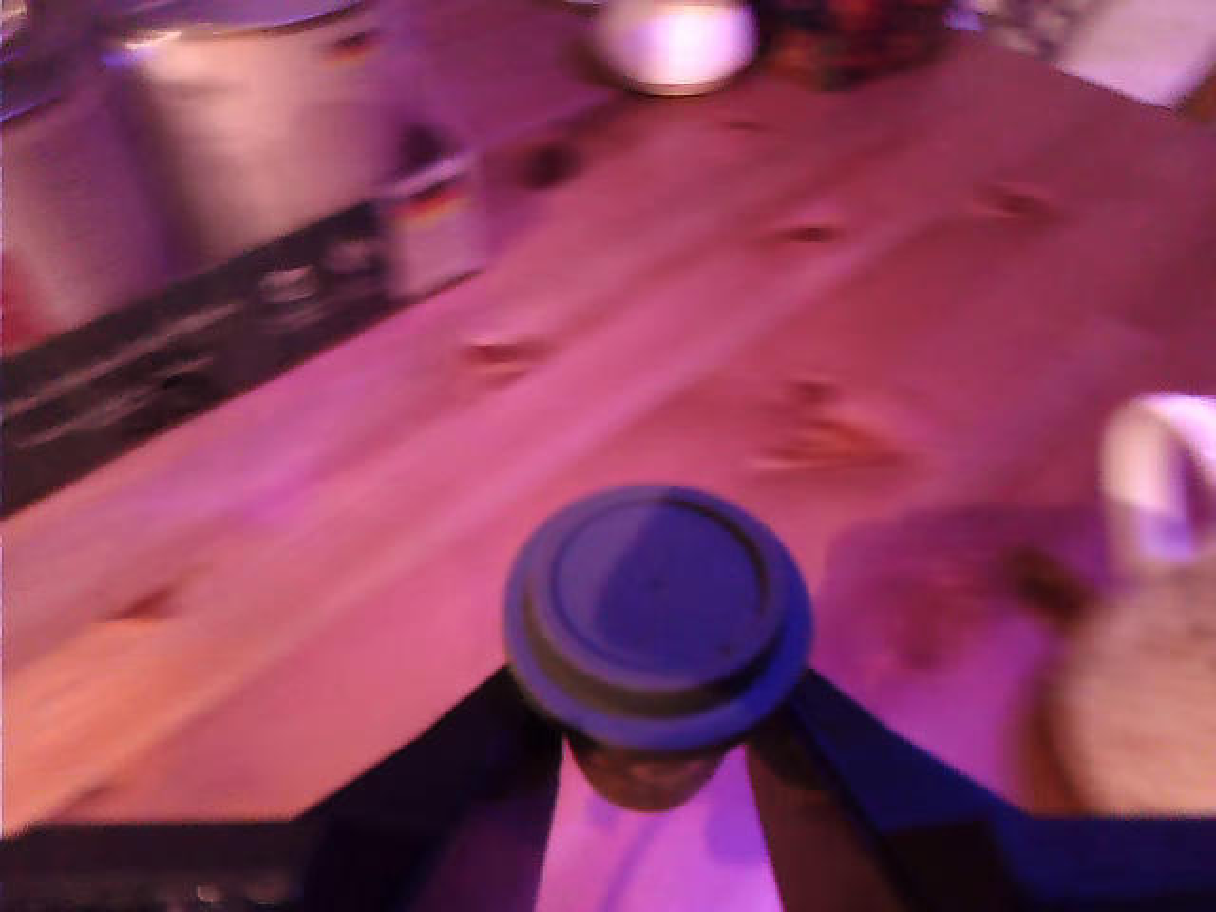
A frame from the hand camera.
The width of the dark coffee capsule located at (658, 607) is 3.4 cm.
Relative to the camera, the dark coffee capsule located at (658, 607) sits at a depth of 9.2 cm.
